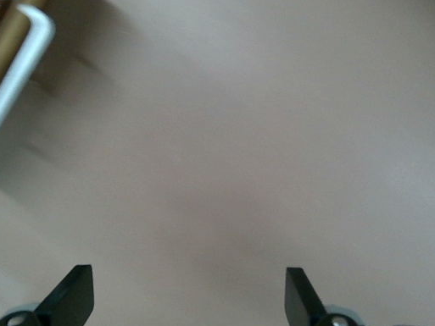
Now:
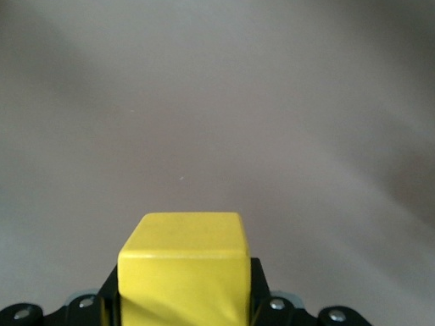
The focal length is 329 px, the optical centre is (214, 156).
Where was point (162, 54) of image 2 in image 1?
[307, 83]
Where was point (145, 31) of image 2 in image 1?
[290, 61]
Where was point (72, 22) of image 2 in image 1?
[213, 54]
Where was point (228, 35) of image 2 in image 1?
[374, 63]
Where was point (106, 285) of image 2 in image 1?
on the gripper
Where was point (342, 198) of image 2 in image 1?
out of view
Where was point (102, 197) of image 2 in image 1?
[237, 231]
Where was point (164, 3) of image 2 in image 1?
[310, 34]
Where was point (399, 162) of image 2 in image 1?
out of view
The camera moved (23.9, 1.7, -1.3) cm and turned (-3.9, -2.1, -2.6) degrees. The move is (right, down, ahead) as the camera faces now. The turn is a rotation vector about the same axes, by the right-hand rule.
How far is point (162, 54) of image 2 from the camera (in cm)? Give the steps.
Same point in image 1: (307, 83)
Lens distortion: small
With the camera's turn undone = (307, 83) rotated by (3.9, 2.1, 2.6) degrees = (326, 63)
Parallax in x = 326 - 162 = 164 px
Pixels from centre = 326 - 214 = 112 px
Depth = (focal length * move right - pixels from centre * move ahead) / parallax = (329 * 23.9 - 112 * (-1.3)) / 164 = (7863.1 - (-145.6)) / 164 = 8008.7 / 164 = 48.8 cm
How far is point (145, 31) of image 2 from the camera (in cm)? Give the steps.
Same point in image 1: (290, 61)
Lens distortion: small
With the camera's turn undone = (290, 61) rotated by (3.9, 2.1, 2.6) degrees = (310, 39)
Parallax in x = 310 - 145 = 165 px
Pixels from centre = 310 - 214 = 96 px
Depth = (focal length * move right - pixels from centre * move ahead) / parallax = (329 * 23.9 - 96 * (-1.3)) / 165 = (7863.1 - (-124.8)) / 165 = 7987.9 / 165 = 48.4 cm
